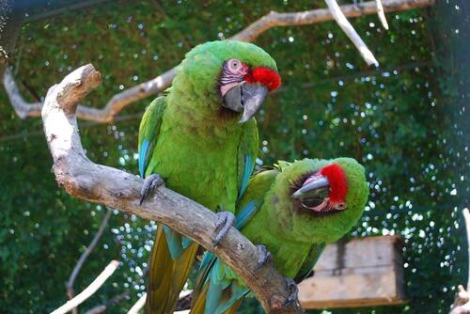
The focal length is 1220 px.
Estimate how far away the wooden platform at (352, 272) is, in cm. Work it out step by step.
Edge pixels: (298, 287), (404, 280)
Actual span ≈ 15.3 cm
Span in the image = √((404 − 298)² + (287 − 280)²) = 106 px
Depth = focal length × actual span / span in the image = 1220 × 15.3 / 106 = 176.1 cm
